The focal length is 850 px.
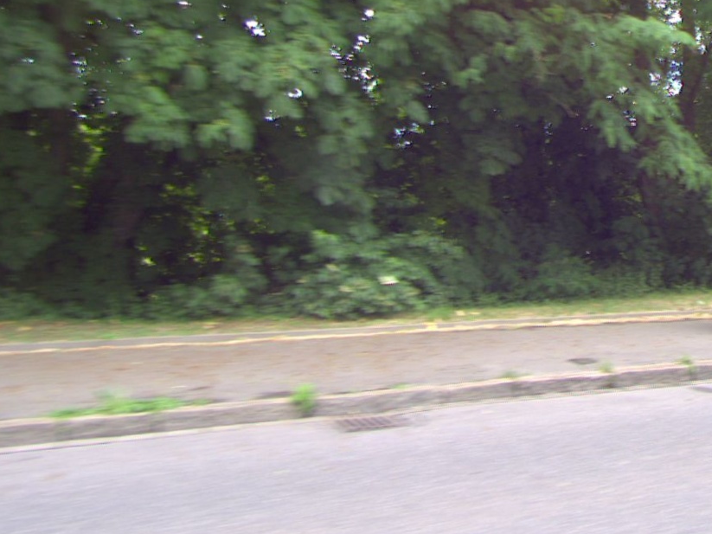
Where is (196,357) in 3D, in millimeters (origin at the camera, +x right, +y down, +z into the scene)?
(-1345, 741, 7846)

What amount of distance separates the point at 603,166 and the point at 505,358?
24.6 feet

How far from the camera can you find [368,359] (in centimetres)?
772

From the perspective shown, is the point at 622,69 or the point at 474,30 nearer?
the point at 622,69

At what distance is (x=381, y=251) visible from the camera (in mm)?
10833

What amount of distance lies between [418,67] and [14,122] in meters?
4.78

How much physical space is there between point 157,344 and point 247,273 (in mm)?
2363

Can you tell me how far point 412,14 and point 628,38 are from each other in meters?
2.89

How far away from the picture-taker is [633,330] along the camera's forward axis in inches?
367

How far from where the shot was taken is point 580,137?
13.8 m

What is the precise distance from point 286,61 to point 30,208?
3.57 m

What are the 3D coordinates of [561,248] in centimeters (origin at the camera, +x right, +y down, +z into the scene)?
(353, -29, 1433)

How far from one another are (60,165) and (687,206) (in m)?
9.72

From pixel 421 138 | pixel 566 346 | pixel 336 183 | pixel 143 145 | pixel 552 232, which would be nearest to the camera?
pixel 566 346

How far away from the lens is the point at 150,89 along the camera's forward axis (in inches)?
339

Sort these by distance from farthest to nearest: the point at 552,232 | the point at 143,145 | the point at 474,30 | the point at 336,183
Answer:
the point at 552,232 → the point at 143,145 → the point at 474,30 → the point at 336,183

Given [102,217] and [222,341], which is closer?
[222,341]

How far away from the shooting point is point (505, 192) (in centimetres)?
1633

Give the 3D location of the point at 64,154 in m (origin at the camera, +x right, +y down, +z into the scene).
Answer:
(-3.88, -1.49, 12.38)

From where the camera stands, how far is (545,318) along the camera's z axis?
32.6 ft

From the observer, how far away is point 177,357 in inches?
307

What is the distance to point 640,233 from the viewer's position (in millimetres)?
14581

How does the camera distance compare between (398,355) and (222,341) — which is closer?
(398,355)
